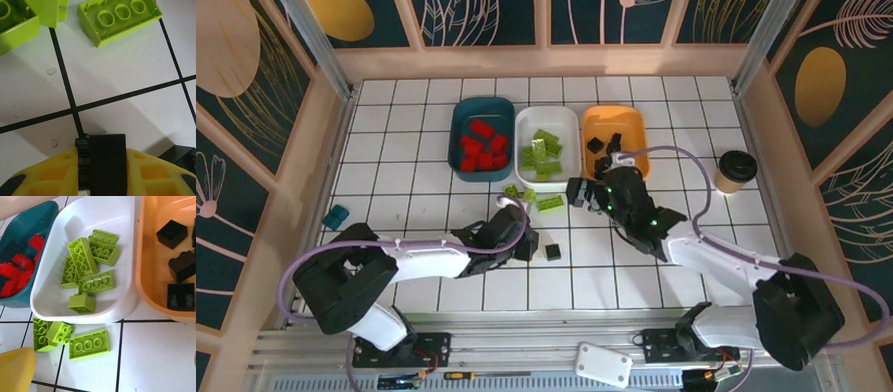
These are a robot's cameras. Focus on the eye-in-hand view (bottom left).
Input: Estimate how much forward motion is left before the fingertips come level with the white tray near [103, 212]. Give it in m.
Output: 0.297 m ahead.
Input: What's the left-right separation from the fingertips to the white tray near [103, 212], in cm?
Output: 1.8 cm left to line up with the white tray near [103, 212].
